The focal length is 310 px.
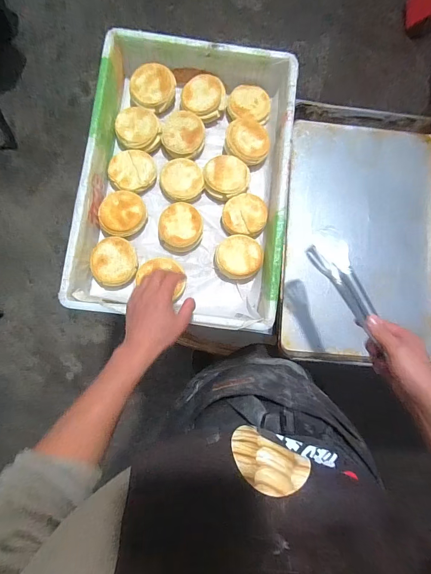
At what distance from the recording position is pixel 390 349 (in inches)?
17.26

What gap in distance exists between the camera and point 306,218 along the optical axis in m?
0.746

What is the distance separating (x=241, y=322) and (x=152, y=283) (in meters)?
0.191

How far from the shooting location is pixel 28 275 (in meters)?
1.518

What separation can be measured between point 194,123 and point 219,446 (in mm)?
663

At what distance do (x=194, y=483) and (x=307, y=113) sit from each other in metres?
0.804

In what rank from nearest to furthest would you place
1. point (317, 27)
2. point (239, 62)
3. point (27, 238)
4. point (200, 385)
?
1. point (200, 385)
2. point (239, 62)
3. point (27, 238)
4. point (317, 27)

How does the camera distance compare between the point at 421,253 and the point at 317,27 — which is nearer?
the point at 421,253

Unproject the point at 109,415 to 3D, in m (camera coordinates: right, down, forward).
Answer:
(-0.148, 0.179, 0.433)

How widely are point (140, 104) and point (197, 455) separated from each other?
73.4cm

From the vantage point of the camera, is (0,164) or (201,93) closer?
(201,93)

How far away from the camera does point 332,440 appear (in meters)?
0.422

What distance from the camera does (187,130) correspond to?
71.0 centimetres

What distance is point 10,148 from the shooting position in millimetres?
1573

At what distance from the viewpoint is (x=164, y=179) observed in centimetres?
70.2

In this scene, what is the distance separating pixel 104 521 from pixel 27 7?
2.337 m

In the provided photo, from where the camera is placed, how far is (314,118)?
2.521ft

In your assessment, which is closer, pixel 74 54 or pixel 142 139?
pixel 142 139

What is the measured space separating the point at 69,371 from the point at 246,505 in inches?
55.45

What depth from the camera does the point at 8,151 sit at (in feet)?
5.135

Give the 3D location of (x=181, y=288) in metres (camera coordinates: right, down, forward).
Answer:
(-0.074, 0.002, 0.684)

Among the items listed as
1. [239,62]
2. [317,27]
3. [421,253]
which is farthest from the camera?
[317,27]

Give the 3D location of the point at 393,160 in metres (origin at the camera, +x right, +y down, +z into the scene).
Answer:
(0.440, -0.312, 0.770)
